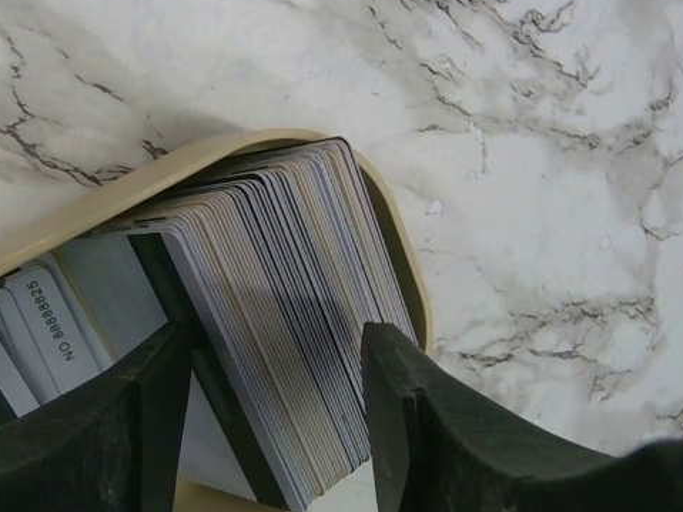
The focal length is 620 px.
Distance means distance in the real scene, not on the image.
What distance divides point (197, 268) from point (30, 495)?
81 mm

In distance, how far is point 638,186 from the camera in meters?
0.299

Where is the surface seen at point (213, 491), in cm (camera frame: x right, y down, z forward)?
(-3.9, 7.2, 18.6)

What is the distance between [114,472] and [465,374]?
19.6 centimetres

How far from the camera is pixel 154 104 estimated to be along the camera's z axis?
0.178 metres

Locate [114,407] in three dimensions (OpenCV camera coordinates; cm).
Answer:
(-3.3, 2.2, 8.9)

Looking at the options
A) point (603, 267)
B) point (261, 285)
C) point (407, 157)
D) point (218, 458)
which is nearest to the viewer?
point (261, 285)

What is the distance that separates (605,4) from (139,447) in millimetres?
262

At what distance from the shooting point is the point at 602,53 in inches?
10.71

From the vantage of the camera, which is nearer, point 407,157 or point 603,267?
point 407,157

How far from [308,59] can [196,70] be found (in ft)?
0.126

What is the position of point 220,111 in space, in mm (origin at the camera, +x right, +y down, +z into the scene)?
(-38, -44, 188)

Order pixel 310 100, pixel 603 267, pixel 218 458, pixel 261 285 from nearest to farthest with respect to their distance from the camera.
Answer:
pixel 261 285 < pixel 218 458 < pixel 310 100 < pixel 603 267

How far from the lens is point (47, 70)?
0.530ft

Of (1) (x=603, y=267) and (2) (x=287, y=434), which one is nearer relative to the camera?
(2) (x=287, y=434)

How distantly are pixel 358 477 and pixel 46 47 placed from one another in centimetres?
18.5

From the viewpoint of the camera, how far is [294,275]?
0.149 m

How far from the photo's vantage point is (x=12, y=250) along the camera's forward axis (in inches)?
5.85

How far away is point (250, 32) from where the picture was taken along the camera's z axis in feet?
0.621

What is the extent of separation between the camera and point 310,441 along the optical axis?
0.526 feet

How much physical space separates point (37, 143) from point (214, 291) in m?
0.070

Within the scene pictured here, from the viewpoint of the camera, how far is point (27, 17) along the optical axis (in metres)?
0.157
